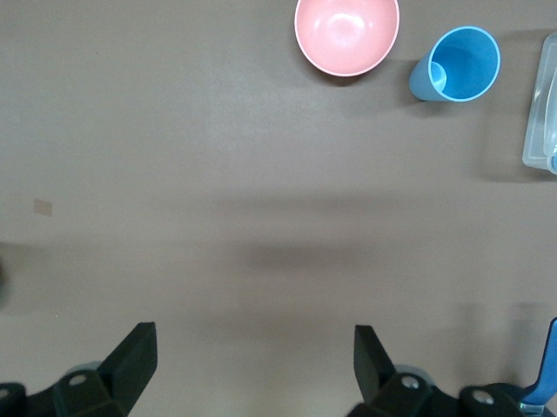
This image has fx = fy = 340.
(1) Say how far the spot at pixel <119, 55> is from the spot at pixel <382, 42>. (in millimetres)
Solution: 379 mm
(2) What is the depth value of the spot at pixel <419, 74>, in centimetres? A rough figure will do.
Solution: 44 cm
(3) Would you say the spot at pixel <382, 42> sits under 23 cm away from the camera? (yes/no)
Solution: no
